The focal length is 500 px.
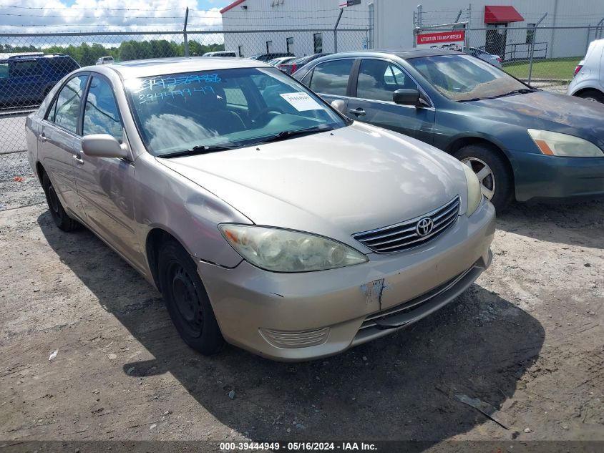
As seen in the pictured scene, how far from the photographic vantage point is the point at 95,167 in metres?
3.50

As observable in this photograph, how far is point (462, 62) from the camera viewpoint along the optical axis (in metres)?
5.69

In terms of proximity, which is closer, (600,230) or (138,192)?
(138,192)

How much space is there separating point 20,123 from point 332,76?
34.3ft

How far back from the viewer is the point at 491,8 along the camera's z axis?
106ft

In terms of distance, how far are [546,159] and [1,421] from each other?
14.3 ft

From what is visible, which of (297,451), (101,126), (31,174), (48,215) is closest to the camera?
(297,451)

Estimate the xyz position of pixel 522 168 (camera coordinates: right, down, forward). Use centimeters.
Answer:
(196, -52, 446)

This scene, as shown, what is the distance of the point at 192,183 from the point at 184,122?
0.77 meters

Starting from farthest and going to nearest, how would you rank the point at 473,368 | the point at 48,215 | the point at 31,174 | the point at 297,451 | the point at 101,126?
the point at 31,174, the point at 48,215, the point at 101,126, the point at 473,368, the point at 297,451

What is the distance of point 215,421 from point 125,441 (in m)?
0.42

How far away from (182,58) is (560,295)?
340cm

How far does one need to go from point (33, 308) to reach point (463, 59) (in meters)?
5.03

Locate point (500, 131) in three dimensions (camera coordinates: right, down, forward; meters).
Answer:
(1.82, -0.87, 4.60)

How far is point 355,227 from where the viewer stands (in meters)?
2.40

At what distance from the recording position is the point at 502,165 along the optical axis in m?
4.64

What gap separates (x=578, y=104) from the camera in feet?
16.4

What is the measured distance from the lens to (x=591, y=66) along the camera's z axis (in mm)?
7839

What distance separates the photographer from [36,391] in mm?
2764

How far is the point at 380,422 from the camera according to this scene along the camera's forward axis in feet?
7.78

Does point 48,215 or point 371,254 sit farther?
point 48,215

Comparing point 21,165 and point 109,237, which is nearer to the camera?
point 109,237

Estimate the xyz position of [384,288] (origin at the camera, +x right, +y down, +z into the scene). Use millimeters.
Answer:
(392, 295, 2377)
